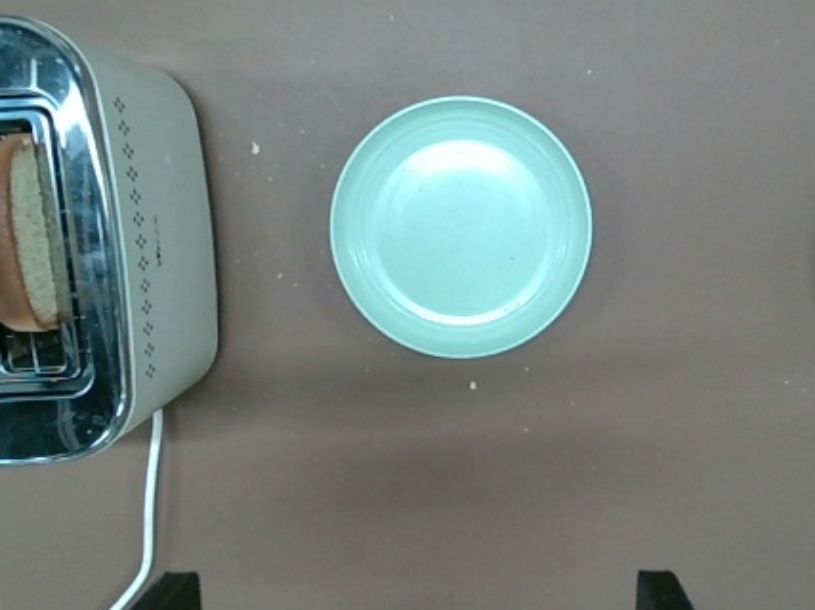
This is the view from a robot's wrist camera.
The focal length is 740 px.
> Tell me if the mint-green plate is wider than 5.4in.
Yep
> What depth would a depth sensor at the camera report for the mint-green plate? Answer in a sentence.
It's about 22.8in away.
